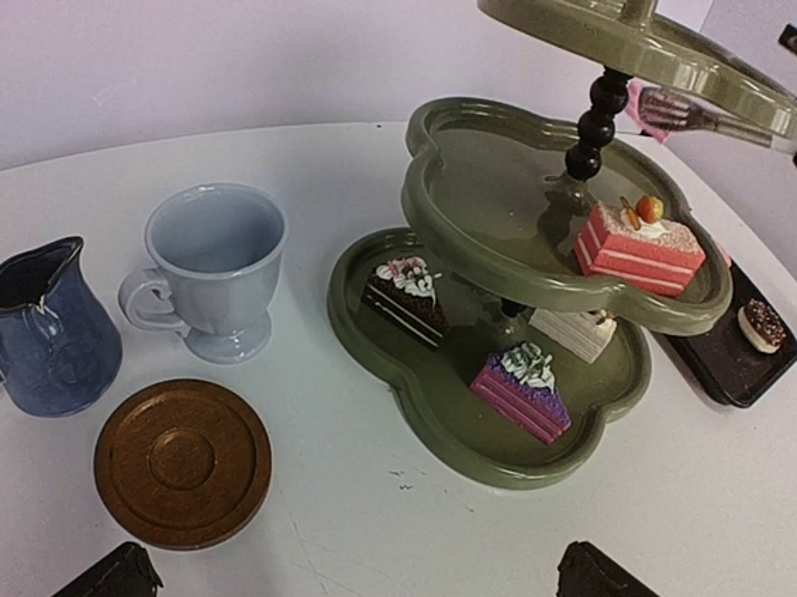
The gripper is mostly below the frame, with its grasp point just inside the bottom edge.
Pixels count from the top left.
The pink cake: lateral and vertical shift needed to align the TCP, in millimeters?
130 right; 41 up

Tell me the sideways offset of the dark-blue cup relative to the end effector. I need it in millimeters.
190 left

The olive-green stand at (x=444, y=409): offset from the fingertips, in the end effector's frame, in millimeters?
57 right; 96 down; 202 forward

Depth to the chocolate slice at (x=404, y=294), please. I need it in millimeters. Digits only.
343

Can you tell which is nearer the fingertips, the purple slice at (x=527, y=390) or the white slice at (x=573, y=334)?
purple slice

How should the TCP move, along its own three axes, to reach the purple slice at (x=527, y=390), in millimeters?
109 right; 77 down; 192 forward

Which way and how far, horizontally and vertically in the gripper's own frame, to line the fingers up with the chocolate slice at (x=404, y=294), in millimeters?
32 right; 37 down

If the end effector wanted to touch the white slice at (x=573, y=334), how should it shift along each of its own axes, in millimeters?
168 right; 67 down; 257 forward

